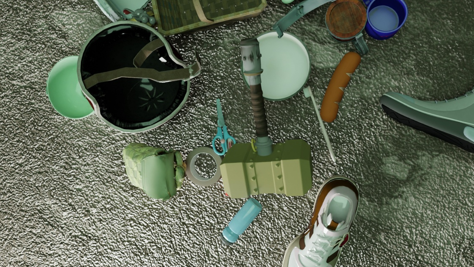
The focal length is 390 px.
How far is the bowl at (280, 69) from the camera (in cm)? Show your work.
Edges: (274, 30), (274, 100)
Actual size across the line of sight ≈ 15.5 cm
Size in the image = 100 − 30 = 70 px
Distance = focal length × actual size ÷ size in the image = 390 × 15.5 ÷ 70 = 86.4 cm
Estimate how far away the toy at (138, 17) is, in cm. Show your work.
Edges: (122, 11), (155, 20)
Actual size across the line of sight ≈ 7.5 cm
Size in the image = √((155 − 122)² + (20 − 11)²) = 34 px
Distance = focal length × actual size ÷ size in the image = 390 × 7.5 ÷ 34 = 86.0 cm
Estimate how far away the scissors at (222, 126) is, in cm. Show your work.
Edges: (216, 99), (234, 144)
Actual size across the line of sight ≈ 11.4 cm
Size in the image = √((234 − 216)² + (144 − 99)²) = 48 px
Distance = focal length × actual size ÷ size in the image = 390 × 11.4 ÷ 48 = 92.6 cm
